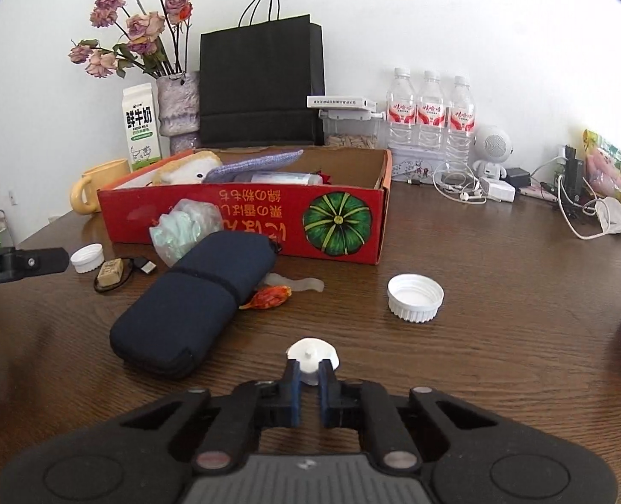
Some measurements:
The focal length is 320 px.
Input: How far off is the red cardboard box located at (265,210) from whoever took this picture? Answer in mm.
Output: It's roughly 281 mm from the lens.
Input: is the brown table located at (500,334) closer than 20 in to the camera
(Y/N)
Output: Y
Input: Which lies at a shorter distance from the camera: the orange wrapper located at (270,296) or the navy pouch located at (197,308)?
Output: Looks like the navy pouch.
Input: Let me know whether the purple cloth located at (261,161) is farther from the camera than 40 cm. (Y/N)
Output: N
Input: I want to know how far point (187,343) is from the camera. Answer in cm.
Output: I'd estimate 16.2 cm.
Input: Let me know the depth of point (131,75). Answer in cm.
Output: Depth: 71.5 cm.
